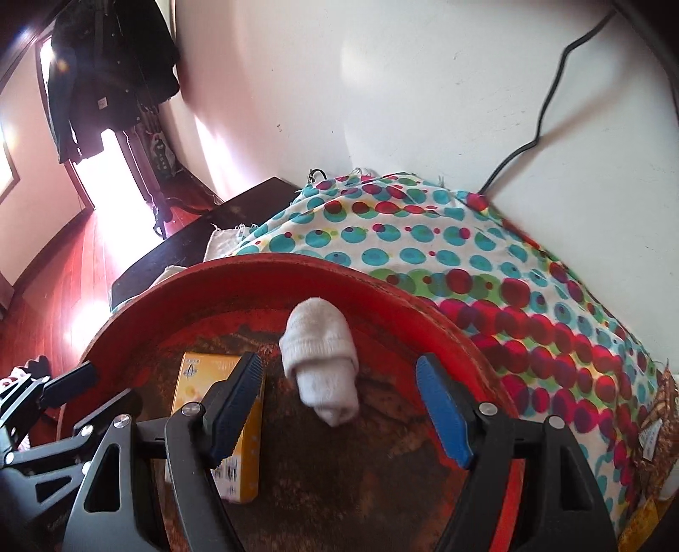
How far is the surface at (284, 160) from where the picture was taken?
That's 0.549 m.
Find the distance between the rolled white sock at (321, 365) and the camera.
0.139 m, roughly.
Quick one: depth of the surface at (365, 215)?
0.265 m or so.
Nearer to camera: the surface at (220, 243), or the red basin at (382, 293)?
Closer: the red basin at (382, 293)
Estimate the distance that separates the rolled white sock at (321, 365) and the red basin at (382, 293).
About 0.060 m apart.
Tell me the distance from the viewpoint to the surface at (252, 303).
Somewhere near 0.197 m.
